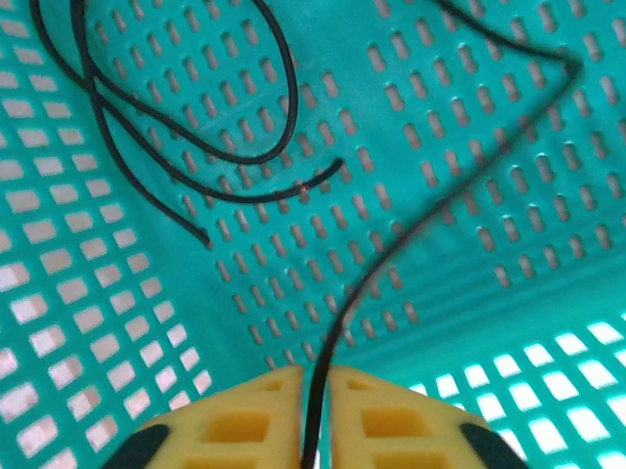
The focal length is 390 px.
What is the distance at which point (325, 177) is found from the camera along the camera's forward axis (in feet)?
0.452

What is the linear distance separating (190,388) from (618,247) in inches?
6.40

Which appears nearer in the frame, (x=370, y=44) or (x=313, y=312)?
(x=370, y=44)

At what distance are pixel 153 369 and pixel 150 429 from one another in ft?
0.259

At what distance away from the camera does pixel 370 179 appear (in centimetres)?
14.3

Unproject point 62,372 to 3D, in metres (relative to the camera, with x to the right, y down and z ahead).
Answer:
(-0.072, 0.039, 0.110)

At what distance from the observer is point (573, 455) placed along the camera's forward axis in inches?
3.84

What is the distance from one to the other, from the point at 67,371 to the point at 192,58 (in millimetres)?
116

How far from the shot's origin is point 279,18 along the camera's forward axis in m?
0.138

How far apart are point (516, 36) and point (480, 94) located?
21 mm

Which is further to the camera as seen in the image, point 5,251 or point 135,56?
point 135,56

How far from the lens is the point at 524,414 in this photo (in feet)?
0.367

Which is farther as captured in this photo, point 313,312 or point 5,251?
point 313,312

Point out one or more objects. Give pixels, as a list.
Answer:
- thin black cable [411,234]

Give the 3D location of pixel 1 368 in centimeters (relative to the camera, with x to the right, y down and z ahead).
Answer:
(-8.1, 3.4, 9.8)

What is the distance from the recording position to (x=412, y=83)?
13.4 cm

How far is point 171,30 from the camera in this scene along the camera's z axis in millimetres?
145

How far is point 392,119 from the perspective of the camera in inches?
5.41
